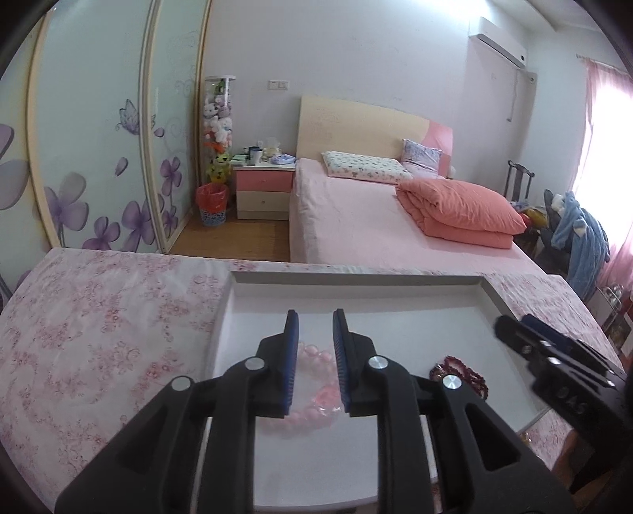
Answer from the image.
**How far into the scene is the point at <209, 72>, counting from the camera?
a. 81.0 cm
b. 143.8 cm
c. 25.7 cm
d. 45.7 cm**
b

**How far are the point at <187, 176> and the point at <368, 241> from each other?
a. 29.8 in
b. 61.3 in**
b

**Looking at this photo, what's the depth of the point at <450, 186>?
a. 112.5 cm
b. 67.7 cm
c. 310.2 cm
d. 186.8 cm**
a

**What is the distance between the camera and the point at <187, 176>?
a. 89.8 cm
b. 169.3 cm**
b

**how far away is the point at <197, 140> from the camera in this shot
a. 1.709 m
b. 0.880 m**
a

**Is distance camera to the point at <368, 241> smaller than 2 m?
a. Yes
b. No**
a

